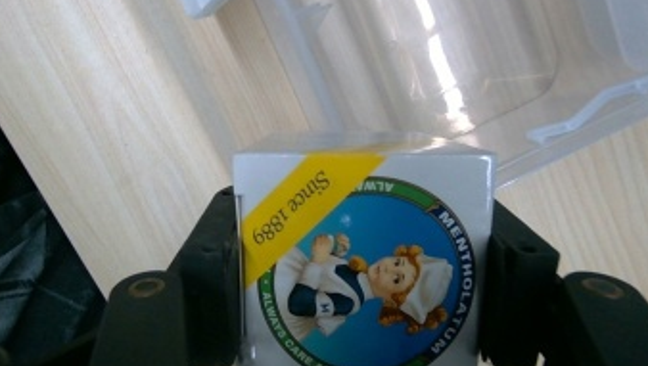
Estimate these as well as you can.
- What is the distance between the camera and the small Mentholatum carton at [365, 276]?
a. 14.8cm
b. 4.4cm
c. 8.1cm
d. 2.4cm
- c
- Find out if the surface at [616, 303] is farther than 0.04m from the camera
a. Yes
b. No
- a
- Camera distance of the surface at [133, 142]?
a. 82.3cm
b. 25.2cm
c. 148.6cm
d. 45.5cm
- b
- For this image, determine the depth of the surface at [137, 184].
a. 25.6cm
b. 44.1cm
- a
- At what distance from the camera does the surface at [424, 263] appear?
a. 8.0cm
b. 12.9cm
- a
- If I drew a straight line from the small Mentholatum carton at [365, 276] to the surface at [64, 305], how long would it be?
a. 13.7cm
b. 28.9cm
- b
